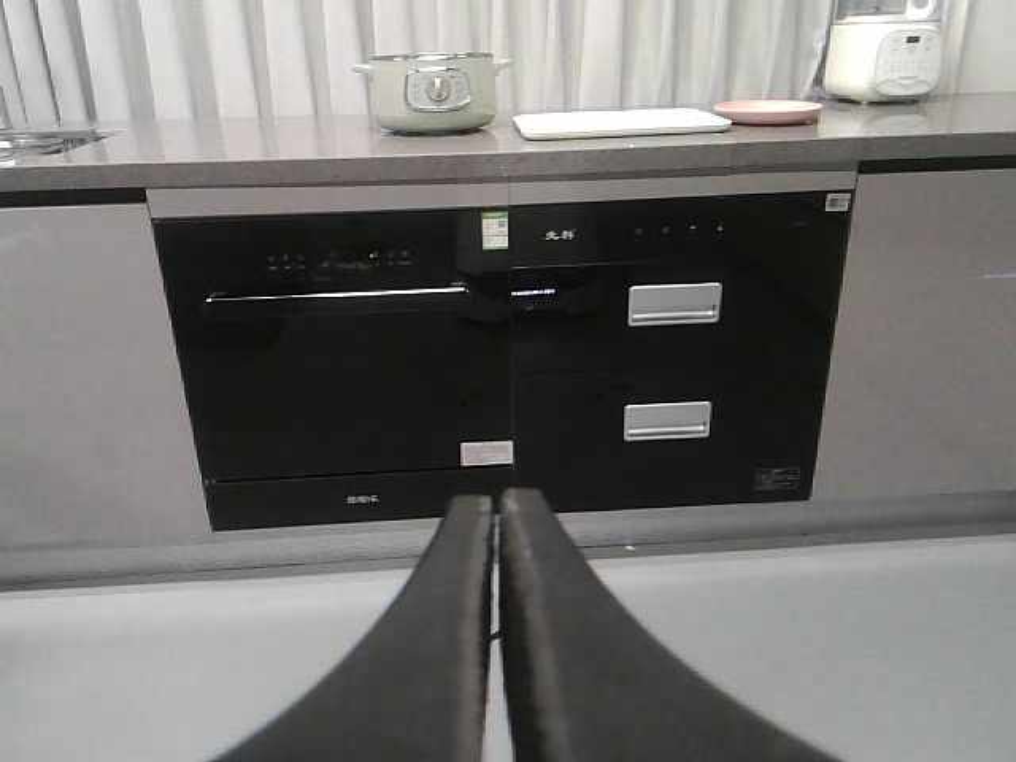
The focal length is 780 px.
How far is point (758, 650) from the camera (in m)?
1.354
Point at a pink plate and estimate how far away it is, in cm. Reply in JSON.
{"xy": [742, 111], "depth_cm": 147.0}
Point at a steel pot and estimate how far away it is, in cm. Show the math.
Pixel: (432, 94)
Edges: (369, 92), (494, 92)
Size in the image = 494 - 369 = 125 px
Physical size ≈ 23.6 cm
Depth = focal length × physical size / size in the image = 780 × 23.6 / 125 = 147.3 cm
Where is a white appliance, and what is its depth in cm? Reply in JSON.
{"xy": [883, 56], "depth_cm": 165.9}
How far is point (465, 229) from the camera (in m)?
1.335
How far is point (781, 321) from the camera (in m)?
1.433
